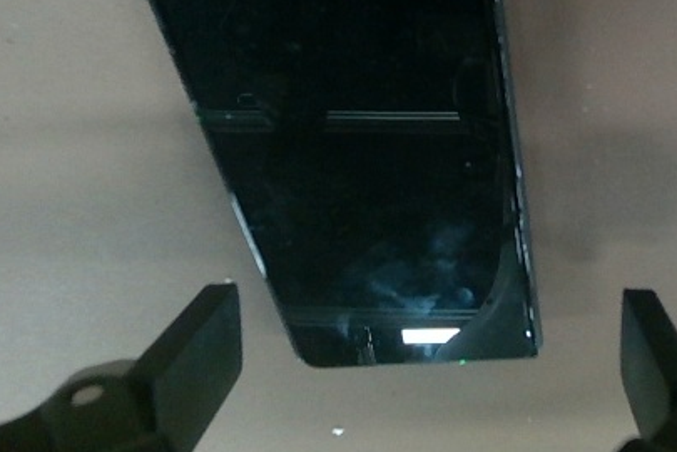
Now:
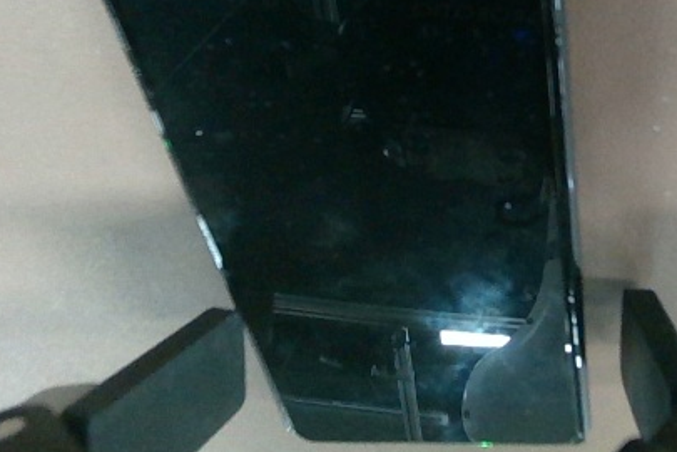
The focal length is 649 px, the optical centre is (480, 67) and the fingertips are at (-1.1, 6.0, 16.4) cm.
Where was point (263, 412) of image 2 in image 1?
[278, 344]
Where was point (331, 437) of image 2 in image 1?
[333, 364]
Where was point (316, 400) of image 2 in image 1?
[324, 325]
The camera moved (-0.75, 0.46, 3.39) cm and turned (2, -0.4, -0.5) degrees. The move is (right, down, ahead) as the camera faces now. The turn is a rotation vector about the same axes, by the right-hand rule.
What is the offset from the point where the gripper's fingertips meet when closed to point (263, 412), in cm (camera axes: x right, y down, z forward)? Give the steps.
Match in image 1: (278, 344)
Lens distortion: small
Corrected for the turn = (278, 344) rotated by (-2, 0.4, 0.5) degrees = (277, 369)
Shift in y = 369 - 412 = -43 px
Pixels from centre = 369 - 67 = 302 px
Depth = (focal length * move down - pixels from centre * move ahead) / shift = (649 * 0.46 - 302 * 3.39) / (-43) = (298.54 - 1023.78) / (-43) = -725.24 / (-43) = 16.9 cm
Right of the camera = (x - centre x) * depth / focal length = (263 - 480) * 16.9 / 649 = -5.7 cm
Down from the camera = (y - centre y) * depth / focal length = (412 - 67) * 16.9 / 649 = 9.0 cm
Offset = (right, down, depth) - fingertips = (-5.7, 9.0, 16.9) - (-1.1, 6.0, 16.4) = (-4.6, 3.0, 0.5) cm
Between the fingers? no
